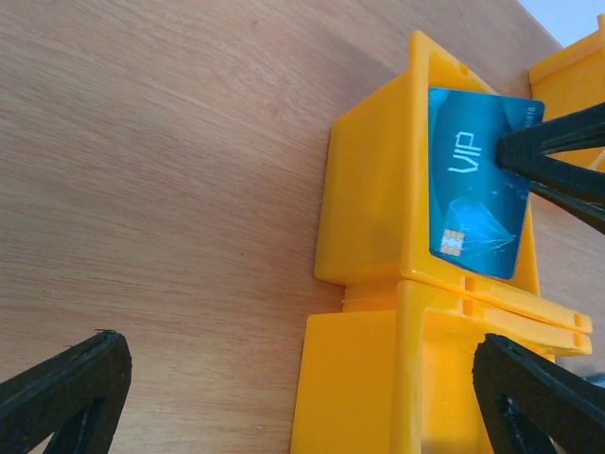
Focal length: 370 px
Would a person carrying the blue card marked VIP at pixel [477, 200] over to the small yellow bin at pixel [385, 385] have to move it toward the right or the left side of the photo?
Left.
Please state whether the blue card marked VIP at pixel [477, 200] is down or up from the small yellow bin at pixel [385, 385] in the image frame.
Up.
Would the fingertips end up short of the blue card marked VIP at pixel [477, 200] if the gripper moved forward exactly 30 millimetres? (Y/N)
Y.
